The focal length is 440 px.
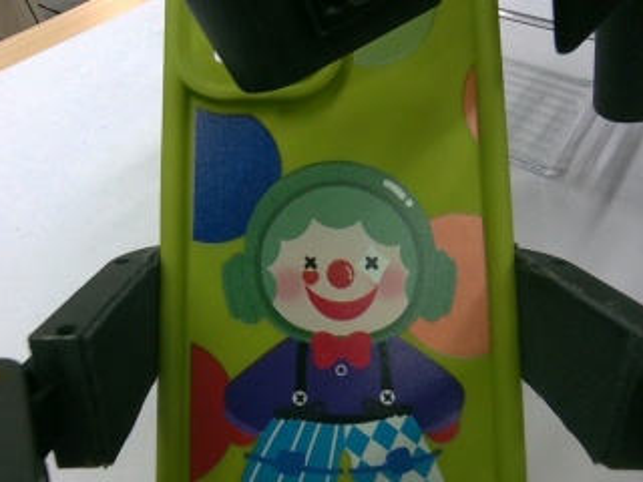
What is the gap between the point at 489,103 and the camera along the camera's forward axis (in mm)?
88

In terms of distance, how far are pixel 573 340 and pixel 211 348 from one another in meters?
0.063

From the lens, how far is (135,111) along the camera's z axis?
0.279 metres

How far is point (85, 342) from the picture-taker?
59mm

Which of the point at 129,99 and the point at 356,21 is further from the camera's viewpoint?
the point at 129,99

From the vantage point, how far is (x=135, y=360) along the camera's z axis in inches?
2.93

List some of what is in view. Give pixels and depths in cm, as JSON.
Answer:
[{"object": "cartoon clown", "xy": [338, 302], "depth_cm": 8.4}]

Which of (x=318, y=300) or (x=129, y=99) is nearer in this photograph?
(x=318, y=300)

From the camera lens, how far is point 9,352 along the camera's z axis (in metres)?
0.180

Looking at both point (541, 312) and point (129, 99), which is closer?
point (541, 312)

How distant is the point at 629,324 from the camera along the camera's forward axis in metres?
0.063

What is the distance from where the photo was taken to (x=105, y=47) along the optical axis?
0.325 meters

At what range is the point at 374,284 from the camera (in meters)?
0.085

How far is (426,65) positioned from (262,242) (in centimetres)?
4.8

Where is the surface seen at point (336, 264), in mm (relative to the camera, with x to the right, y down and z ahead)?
(3, 4, 84)

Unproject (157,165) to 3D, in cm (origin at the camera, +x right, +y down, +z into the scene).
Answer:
(-9.5, -4.4, 24.9)
